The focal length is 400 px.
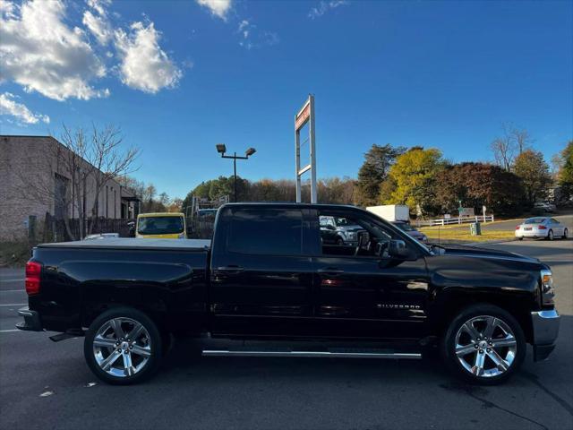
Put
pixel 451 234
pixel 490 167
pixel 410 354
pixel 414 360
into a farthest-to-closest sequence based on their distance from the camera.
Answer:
1. pixel 490 167
2. pixel 451 234
3. pixel 414 360
4. pixel 410 354

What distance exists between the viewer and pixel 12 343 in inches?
221

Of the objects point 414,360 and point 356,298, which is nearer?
point 356,298

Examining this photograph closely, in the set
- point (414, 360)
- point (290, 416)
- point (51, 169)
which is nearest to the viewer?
point (290, 416)

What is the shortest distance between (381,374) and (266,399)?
142 cm

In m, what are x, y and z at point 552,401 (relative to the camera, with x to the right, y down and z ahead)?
(2.52, 1.77, 3.75)

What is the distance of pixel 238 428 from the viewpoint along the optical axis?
3.29m

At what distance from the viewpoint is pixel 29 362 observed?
486cm

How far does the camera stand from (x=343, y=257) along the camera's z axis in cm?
425

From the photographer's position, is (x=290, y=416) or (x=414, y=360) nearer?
(x=290, y=416)

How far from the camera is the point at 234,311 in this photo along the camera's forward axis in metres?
4.22

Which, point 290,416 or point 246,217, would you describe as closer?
point 290,416

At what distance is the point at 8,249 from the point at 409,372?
19903 mm

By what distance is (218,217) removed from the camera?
14.9ft

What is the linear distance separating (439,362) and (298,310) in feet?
6.58

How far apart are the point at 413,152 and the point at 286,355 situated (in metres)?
62.8

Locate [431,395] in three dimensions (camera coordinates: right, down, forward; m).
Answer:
(1.43, 1.77, 3.89)

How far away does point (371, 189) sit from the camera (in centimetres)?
7344

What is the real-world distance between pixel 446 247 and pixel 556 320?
1340 mm

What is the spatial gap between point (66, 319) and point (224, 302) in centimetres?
174

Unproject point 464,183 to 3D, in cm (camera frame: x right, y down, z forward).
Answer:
(2482, -444, 5528)

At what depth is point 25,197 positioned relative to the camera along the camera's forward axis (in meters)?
22.3

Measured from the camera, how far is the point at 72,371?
180 inches
